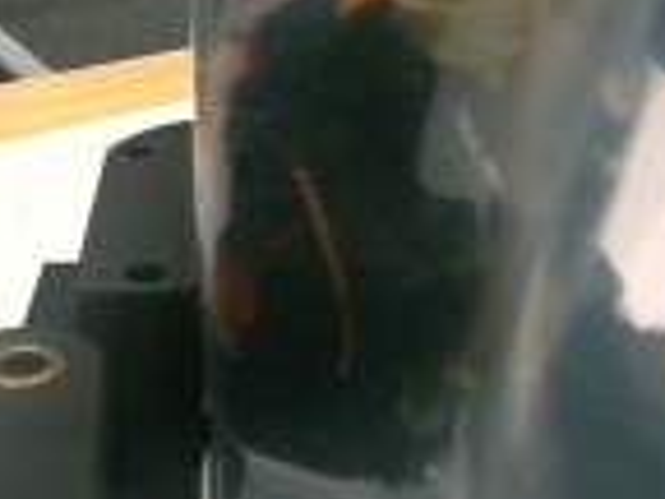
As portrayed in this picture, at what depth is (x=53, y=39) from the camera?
1955 millimetres

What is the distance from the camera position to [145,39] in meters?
2.05

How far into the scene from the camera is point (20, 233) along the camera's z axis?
1.159ft

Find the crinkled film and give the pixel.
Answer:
[367,219]

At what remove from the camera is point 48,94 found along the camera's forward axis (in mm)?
456
